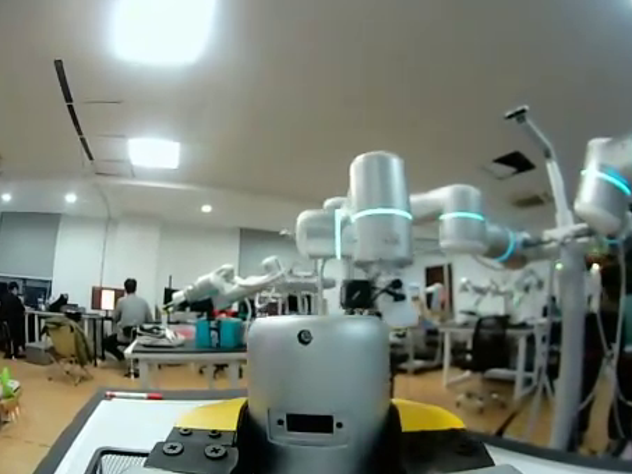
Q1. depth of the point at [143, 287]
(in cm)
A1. 419.2 cm

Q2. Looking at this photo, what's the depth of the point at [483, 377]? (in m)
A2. 3.027 m

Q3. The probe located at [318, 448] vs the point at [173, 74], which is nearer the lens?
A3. the probe located at [318, 448]

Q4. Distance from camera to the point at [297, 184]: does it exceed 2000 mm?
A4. yes

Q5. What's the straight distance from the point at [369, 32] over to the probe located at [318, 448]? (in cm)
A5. 205.1 cm

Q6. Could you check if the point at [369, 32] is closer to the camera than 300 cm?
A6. yes

